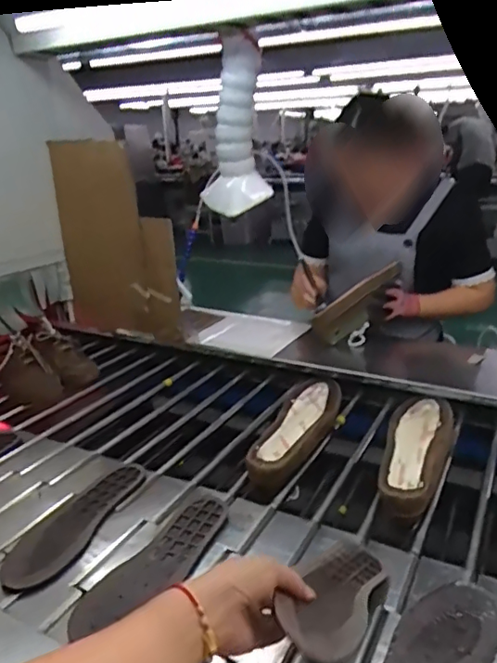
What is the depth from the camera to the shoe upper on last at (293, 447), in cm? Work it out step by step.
Edges: (336, 381), (252, 495)
Physical size across the line of sight: about 23.1 cm
Apparent size = sqrt((336 - 252)^2 + (495 - 381)^2) = 142 px
Focal length: about 530 px
Depth = focal length * physical size / apparent size = 530 * 23.1 / 142 = 86.2 cm
